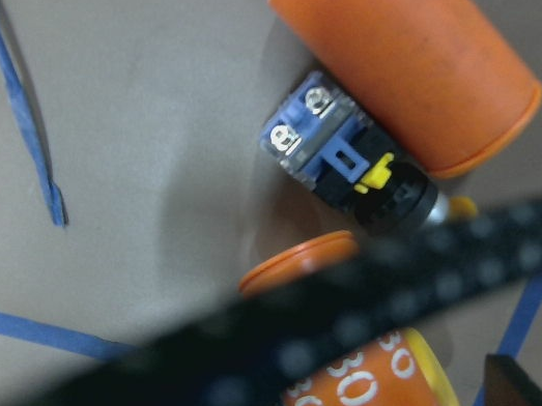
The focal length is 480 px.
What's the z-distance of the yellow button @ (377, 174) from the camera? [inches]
5.8 inches.

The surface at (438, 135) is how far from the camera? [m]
0.143 metres.

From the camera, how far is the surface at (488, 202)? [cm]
19.2 centimetres.

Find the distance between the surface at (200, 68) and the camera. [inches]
7.0 inches.

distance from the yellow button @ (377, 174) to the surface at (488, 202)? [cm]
7.2 centimetres.

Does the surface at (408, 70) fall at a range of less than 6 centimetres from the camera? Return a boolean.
False

